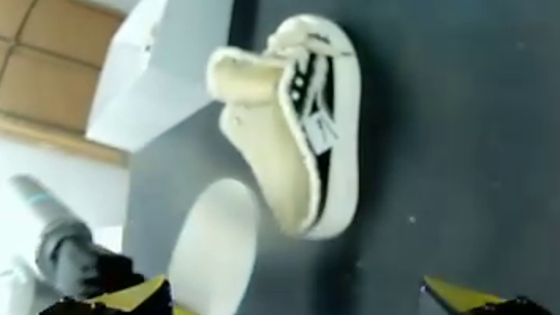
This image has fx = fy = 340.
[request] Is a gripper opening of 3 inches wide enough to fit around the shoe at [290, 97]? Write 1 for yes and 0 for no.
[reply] 0
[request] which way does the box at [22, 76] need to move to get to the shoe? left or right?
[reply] right
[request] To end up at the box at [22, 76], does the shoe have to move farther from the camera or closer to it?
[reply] farther
